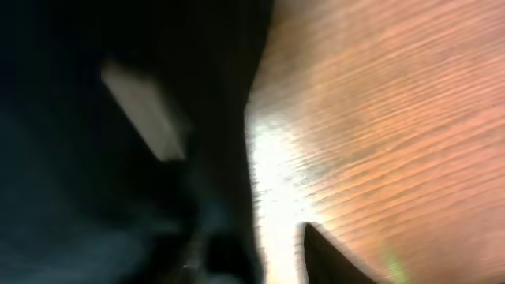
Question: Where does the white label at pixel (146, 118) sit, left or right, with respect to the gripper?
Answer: left

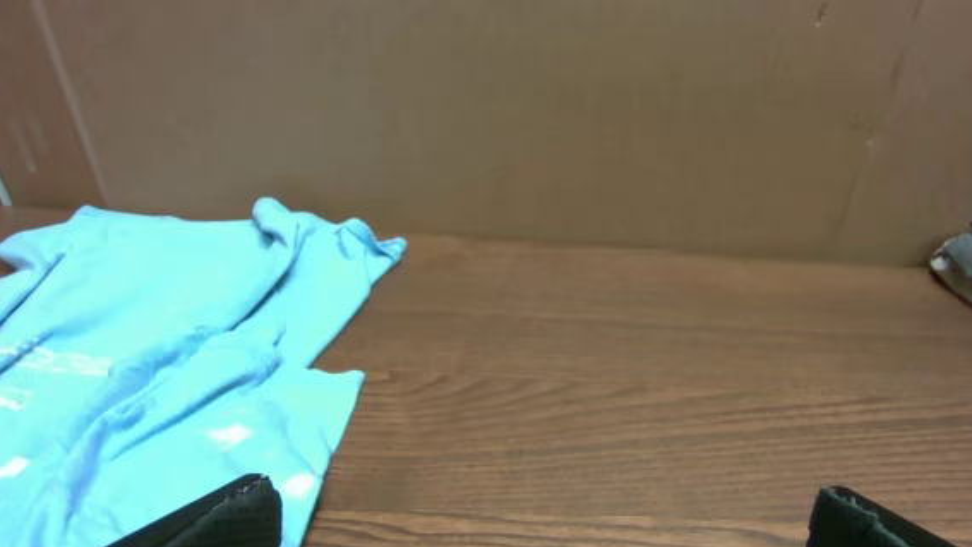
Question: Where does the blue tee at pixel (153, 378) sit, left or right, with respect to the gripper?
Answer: left

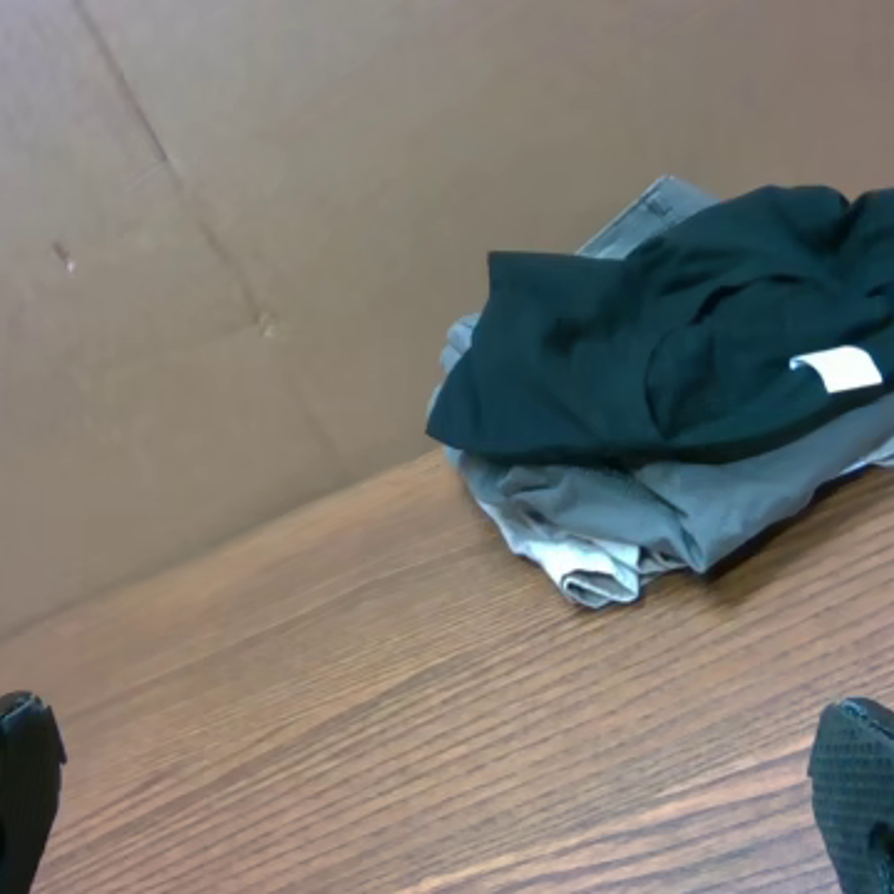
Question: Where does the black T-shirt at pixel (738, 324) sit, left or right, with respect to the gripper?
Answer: right

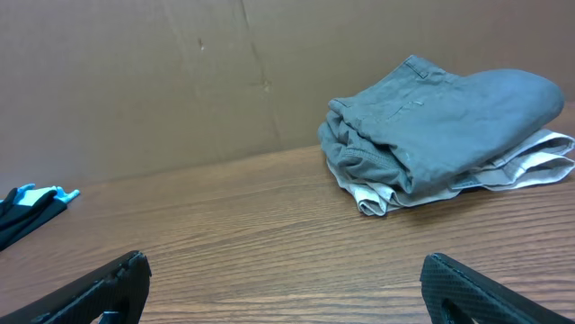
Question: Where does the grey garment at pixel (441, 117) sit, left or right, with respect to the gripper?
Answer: right

